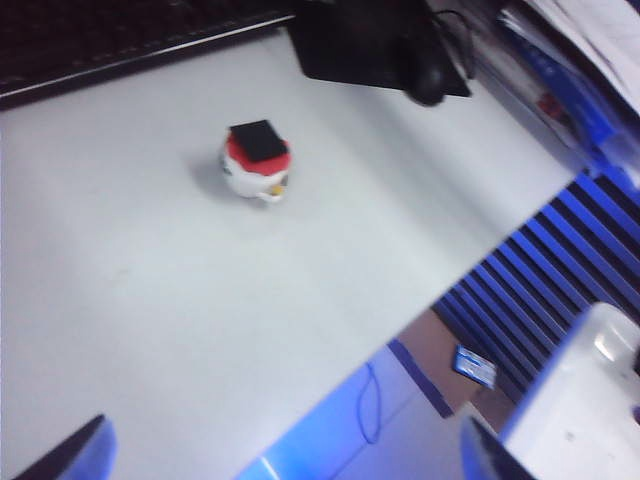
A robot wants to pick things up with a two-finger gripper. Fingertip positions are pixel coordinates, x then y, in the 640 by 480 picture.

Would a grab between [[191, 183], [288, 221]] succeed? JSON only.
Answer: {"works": false, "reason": "misses"}

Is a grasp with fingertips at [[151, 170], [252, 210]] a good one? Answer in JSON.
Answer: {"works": false, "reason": "misses"}

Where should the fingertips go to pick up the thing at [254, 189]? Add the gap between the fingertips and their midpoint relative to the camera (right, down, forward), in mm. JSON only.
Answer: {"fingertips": [[204, 154], [297, 190]], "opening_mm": 77, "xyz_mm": [-62, -55, 366]}

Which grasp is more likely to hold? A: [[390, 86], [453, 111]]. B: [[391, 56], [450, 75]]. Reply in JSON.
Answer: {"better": "B", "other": "slips"}

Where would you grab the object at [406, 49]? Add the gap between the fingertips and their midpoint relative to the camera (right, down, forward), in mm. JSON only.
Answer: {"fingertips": [[393, 59], [451, 73]], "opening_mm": 90, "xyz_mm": [124, -226, 592]}

